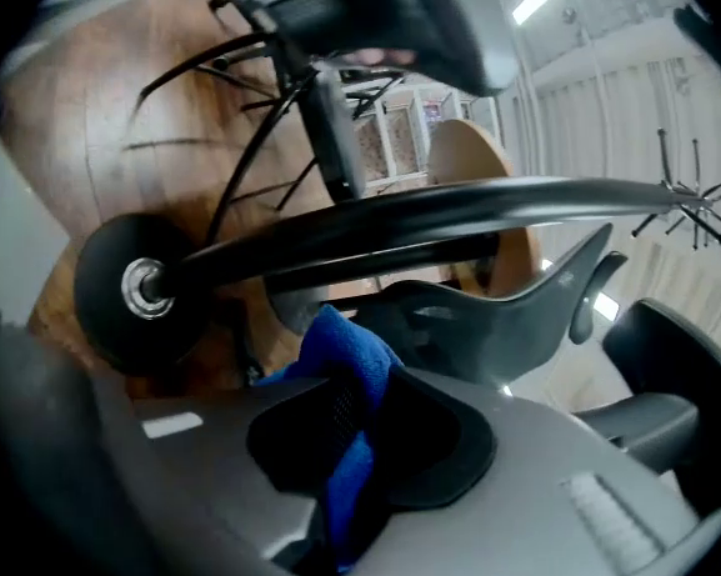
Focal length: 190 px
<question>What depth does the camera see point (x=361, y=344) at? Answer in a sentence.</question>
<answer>Relative to the camera, point (x=361, y=344) sits at a depth of 9.8 cm.</answer>
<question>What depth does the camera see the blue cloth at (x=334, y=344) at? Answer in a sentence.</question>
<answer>Relative to the camera, the blue cloth at (x=334, y=344) sits at a depth of 9.6 cm.</answer>
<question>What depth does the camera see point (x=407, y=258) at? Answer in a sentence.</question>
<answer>Relative to the camera, point (x=407, y=258) sits at a depth of 54.0 cm.</answer>
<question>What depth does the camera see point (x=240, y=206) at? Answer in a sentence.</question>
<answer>Relative to the camera, point (x=240, y=206) sits at a depth of 56.1 cm.</answer>
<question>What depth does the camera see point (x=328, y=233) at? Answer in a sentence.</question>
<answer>Relative to the camera, point (x=328, y=233) sits at a depth of 17.0 cm.</answer>
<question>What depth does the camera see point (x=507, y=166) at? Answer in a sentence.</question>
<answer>Relative to the camera, point (x=507, y=166) sits at a depth of 29.7 cm.</answer>
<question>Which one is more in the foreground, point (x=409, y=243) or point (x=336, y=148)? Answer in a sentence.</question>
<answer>Of point (x=409, y=243) and point (x=336, y=148), the camera is closer to point (x=409, y=243).</answer>
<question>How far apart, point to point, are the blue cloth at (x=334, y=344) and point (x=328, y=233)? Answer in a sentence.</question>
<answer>From the blue cloth at (x=334, y=344) to point (x=328, y=233) it is 11.0 cm.</answer>
